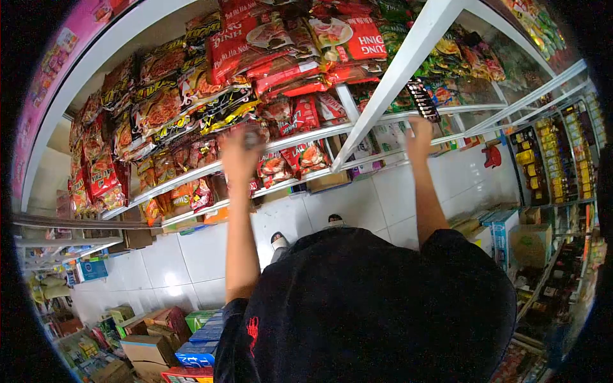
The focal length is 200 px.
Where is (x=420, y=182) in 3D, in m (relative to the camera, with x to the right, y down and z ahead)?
(0.237, -0.024, 0.385)

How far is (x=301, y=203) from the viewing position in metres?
1.23

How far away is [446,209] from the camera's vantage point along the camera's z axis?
1.21 m

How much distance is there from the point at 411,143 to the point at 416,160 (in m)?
0.04

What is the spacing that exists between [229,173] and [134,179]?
778 millimetres

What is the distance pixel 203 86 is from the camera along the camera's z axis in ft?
0.92

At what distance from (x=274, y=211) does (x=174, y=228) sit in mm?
622

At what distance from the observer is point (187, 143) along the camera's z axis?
645mm

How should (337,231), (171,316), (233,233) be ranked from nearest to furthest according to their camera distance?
1. (233,233)
2. (337,231)
3. (171,316)

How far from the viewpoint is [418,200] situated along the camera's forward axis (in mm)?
388

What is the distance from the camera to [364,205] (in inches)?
52.06

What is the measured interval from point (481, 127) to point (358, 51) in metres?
0.94

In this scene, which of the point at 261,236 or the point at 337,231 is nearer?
the point at 337,231

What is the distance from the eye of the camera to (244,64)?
10.65 inches

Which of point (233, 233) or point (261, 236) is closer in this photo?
point (233, 233)

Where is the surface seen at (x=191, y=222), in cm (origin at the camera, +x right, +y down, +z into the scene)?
(-60.1, 14.4, 83.6)

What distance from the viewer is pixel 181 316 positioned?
943mm

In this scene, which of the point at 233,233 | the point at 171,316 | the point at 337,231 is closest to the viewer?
the point at 233,233

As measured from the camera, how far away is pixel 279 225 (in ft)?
4.01

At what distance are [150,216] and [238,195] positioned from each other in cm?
63.7

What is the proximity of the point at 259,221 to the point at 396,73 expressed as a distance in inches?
44.67

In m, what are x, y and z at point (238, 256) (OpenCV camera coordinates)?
(-0.136, 0.116, 0.331)
